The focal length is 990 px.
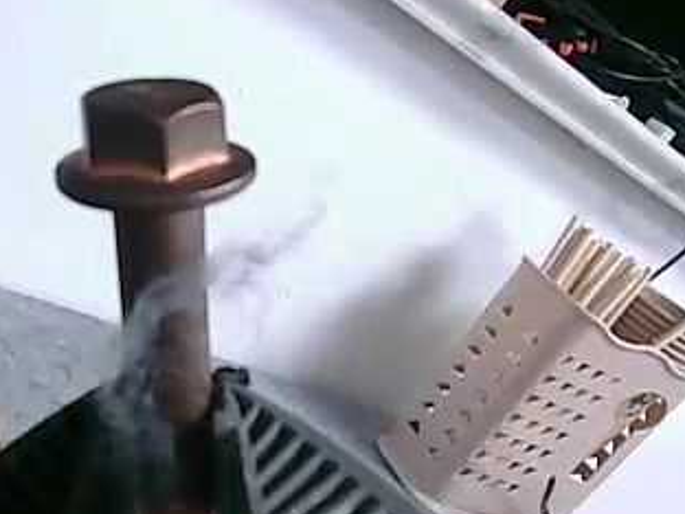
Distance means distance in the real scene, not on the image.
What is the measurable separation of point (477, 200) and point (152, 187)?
1.966ft

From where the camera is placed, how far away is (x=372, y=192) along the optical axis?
2.102 ft

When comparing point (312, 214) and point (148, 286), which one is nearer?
point (148, 286)

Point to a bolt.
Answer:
(156, 165)

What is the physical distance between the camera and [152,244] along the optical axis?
0.370 feet

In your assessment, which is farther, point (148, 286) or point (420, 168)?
point (420, 168)

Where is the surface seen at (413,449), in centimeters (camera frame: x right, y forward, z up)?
(4.8, 68.8, -13.1)

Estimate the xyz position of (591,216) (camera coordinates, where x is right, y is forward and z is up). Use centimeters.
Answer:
(18.3, 77.2, 3.0)

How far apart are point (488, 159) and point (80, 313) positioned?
0.958ft

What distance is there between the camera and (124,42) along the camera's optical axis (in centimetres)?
49.4

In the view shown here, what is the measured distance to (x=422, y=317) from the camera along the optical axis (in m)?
0.723

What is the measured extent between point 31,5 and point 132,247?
15.07 inches

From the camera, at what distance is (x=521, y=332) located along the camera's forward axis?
658mm

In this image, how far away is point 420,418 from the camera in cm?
69.5

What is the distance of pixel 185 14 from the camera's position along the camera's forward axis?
50.6 cm

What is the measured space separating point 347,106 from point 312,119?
0.079 feet

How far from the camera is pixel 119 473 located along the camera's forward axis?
0.381ft

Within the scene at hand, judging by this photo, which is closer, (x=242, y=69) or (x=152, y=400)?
(x=152, y=400)
